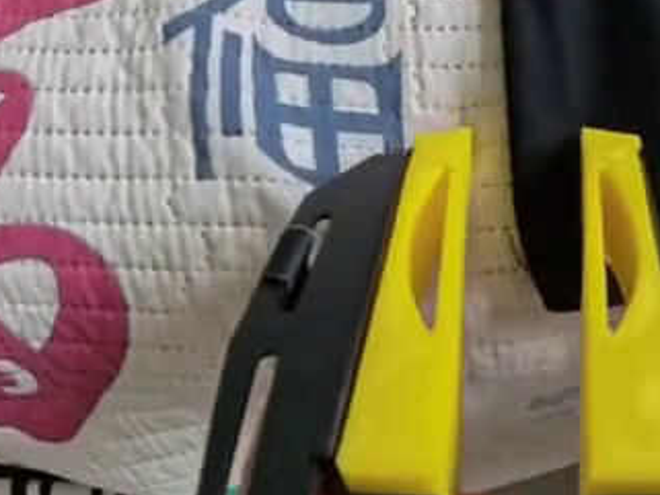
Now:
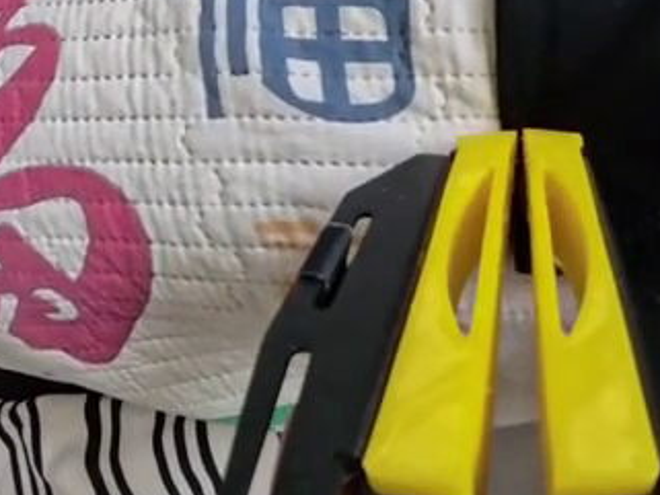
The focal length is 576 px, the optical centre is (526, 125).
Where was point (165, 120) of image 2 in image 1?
[150, 180]
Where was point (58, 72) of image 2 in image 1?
[30, 124]
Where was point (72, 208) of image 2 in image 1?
[42, 271]
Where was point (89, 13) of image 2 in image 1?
[66, 64]
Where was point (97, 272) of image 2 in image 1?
[65, 341]
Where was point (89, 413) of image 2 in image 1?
out of view
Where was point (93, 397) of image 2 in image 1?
[26, 480]
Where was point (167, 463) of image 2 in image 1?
out of view
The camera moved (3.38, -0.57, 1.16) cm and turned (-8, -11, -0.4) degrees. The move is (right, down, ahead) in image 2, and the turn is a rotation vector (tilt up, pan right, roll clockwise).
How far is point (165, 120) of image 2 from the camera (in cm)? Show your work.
In image 1: (150, 180)
Lens distortion: too large to triangulate
Depth by eye ≈ 17.3 cm
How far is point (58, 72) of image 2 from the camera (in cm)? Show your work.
In image 1: (30, 124)
Lens distortion: too large to triangulate
Depth by eye ≈ 16.7 cm
